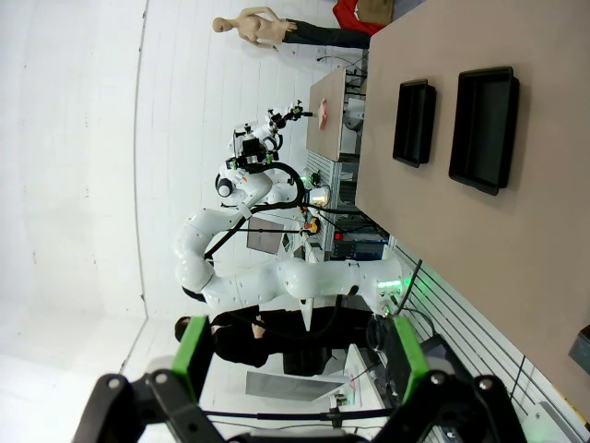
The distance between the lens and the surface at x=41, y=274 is 300.5cm.
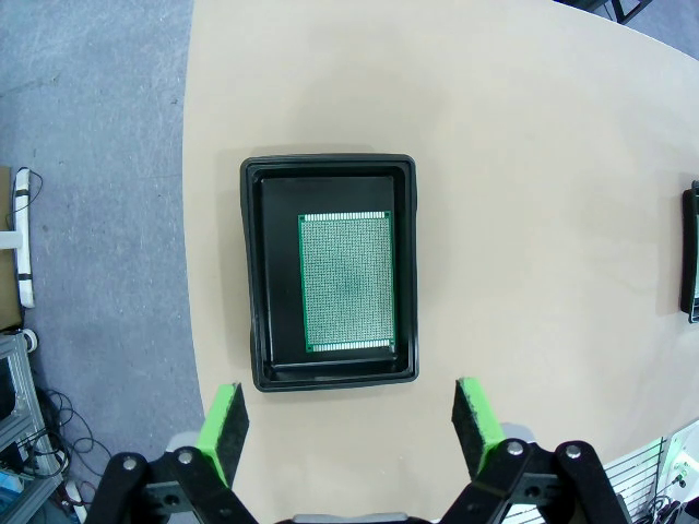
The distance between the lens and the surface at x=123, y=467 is 8.2cm.
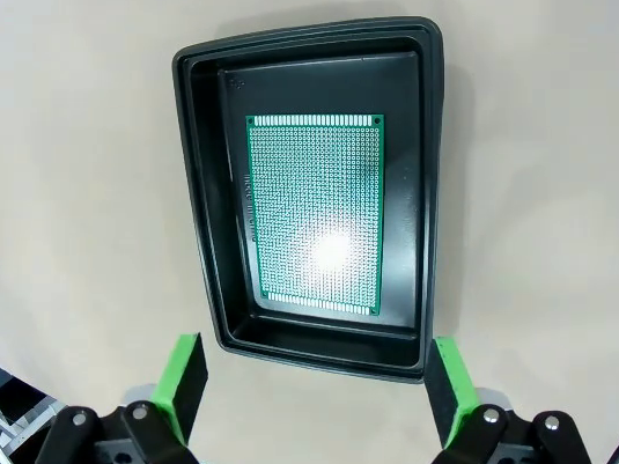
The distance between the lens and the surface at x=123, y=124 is 26.8cm.
